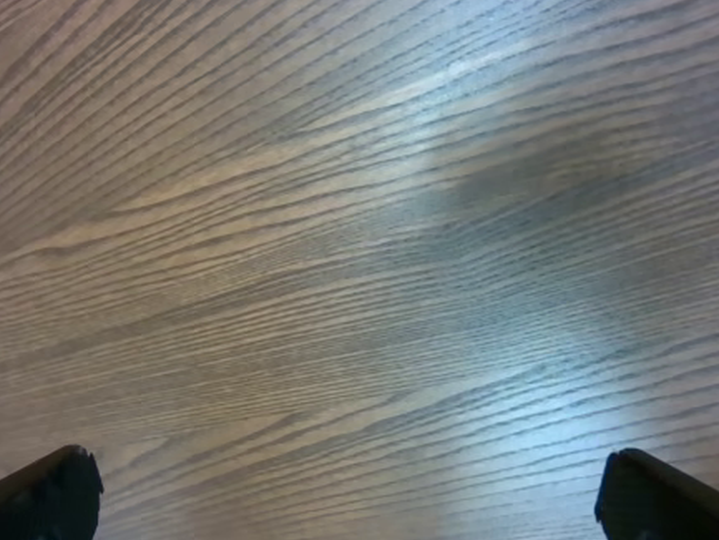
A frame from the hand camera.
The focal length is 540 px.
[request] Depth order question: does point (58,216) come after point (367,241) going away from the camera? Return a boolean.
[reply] True
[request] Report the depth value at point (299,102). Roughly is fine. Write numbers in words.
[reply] Twenty-eight centimetres.
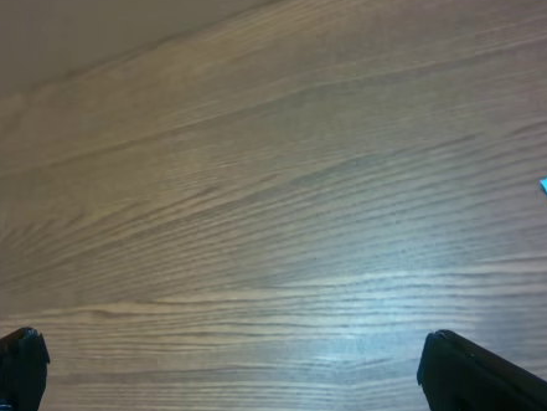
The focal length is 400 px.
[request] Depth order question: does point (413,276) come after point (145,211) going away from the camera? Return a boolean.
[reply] False
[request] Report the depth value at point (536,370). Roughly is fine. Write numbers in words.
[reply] Thirty-two centimetres.
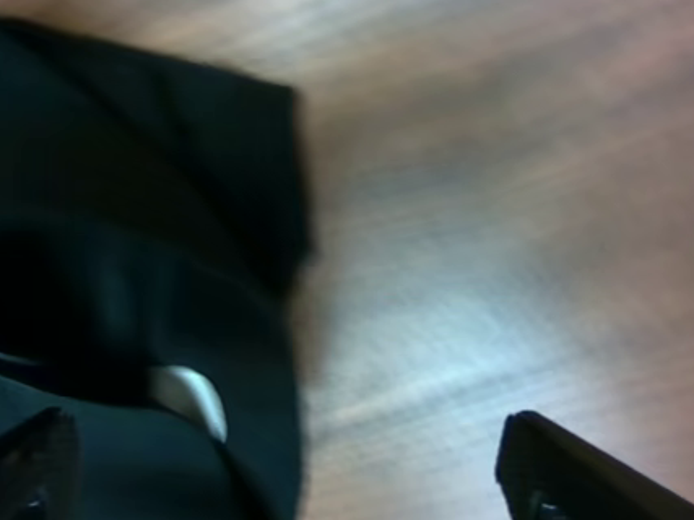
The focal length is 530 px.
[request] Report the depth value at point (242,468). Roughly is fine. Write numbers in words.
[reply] Twenty centimetres.
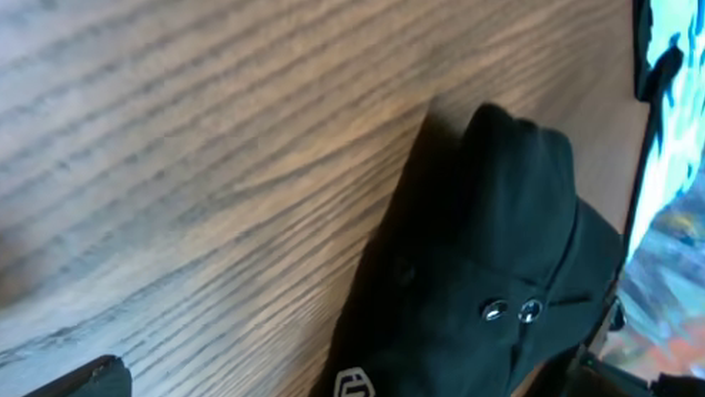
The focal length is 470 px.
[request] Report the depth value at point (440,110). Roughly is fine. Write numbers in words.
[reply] Twenty-one centimetres.
